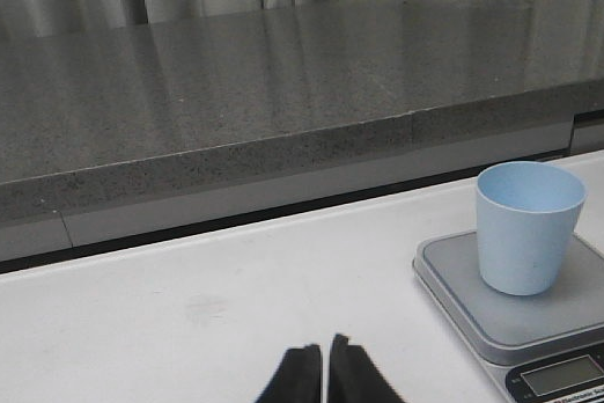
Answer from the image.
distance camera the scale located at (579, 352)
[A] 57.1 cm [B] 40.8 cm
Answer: [B] 40.8 cm
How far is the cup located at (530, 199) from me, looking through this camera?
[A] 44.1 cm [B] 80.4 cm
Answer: [A] 44.1 cm
